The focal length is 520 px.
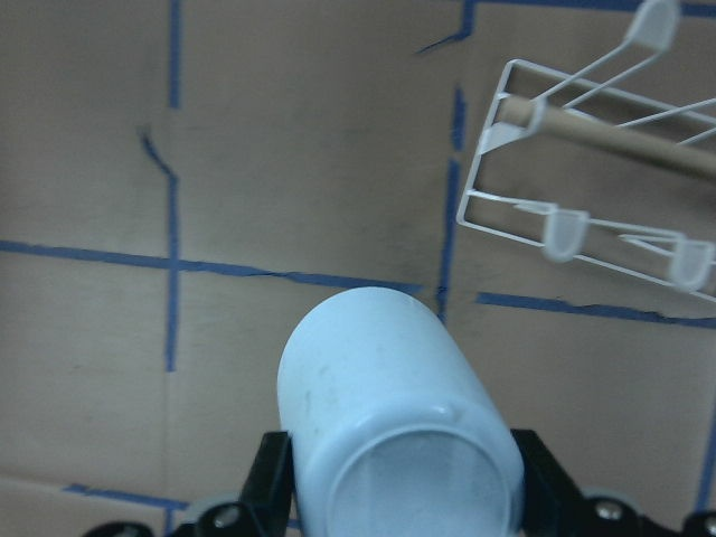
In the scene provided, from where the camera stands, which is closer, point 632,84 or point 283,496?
point 283,496

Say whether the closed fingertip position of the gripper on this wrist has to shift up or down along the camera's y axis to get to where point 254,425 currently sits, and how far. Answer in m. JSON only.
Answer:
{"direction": "down", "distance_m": 0.090}

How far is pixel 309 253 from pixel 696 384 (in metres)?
0.343

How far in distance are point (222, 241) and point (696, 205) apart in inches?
15.47

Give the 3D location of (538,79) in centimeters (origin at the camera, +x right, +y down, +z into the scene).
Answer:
(13.7, -14.6, 40.6)

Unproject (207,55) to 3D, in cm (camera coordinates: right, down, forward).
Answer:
(-13.2, -17.7, 43.5)

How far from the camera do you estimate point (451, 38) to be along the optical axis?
0.410m

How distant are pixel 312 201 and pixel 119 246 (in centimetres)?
18.5

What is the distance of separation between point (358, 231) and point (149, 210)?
18.9cm

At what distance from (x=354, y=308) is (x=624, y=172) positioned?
33.1 centimetres

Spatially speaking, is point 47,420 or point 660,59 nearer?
point 660,59

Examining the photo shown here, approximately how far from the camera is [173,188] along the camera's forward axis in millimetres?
456

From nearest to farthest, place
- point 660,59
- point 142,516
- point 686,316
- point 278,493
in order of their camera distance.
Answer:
point 278,493, point 660,59, point 686,316, point 142,516

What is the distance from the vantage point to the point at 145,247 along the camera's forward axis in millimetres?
468

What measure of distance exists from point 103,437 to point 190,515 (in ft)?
0.374

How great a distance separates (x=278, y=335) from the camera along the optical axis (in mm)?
466

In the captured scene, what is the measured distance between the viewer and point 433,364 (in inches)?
5.36

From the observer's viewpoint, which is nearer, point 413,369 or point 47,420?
point 413,369

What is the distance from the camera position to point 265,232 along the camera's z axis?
1.485ft

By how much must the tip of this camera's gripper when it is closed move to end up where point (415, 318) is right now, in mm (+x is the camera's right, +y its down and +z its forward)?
(6, -43, 6)

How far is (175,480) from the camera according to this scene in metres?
0.503

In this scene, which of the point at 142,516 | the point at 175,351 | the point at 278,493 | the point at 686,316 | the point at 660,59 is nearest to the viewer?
the point at 278,493

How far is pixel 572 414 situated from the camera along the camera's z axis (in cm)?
44.5

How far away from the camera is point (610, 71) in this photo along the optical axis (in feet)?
1.312

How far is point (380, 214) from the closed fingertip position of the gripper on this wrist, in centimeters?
29.7

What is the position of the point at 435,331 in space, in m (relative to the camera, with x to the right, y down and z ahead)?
(0.022, 0.021, 0.163)

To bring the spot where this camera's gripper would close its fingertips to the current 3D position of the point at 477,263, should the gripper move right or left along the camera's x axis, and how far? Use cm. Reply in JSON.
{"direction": "right", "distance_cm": 8.4}
